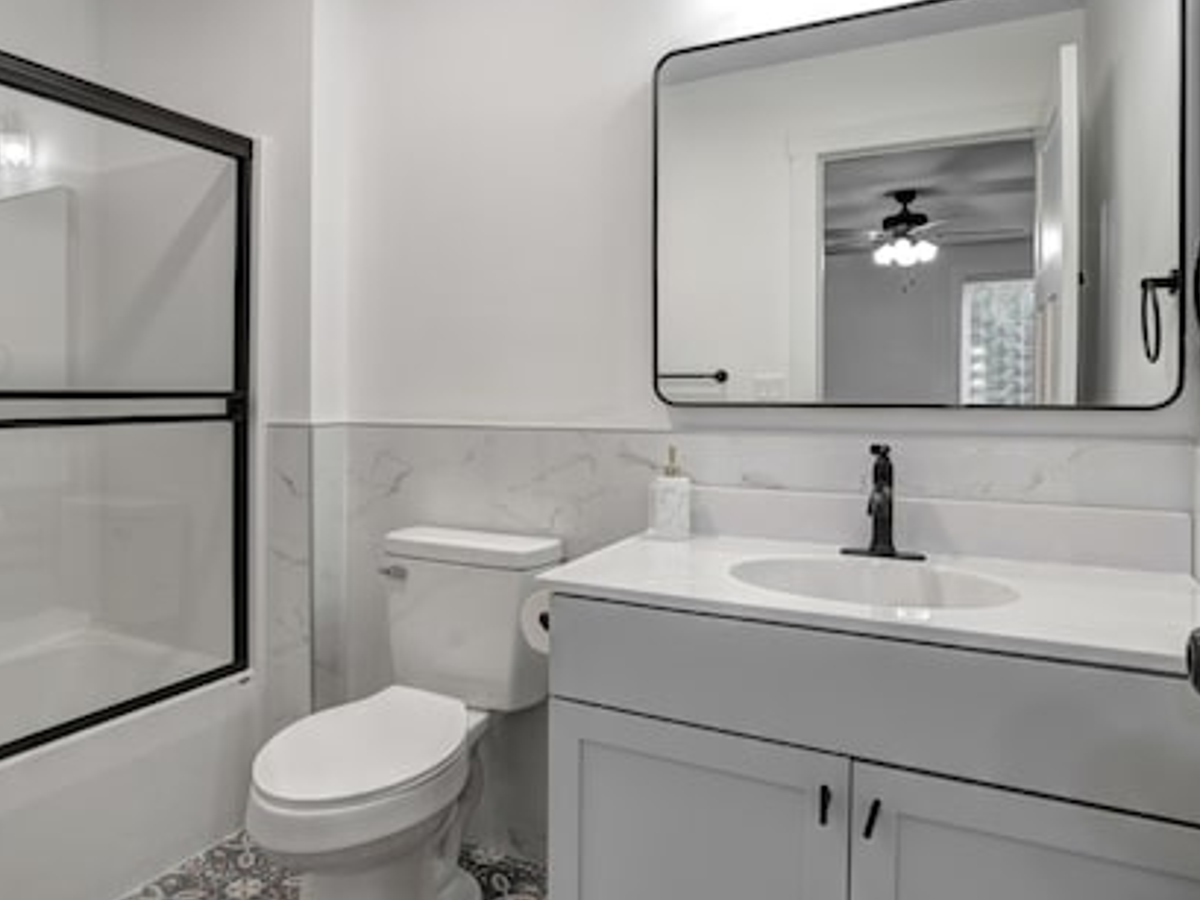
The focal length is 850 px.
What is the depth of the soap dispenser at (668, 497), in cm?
176.9
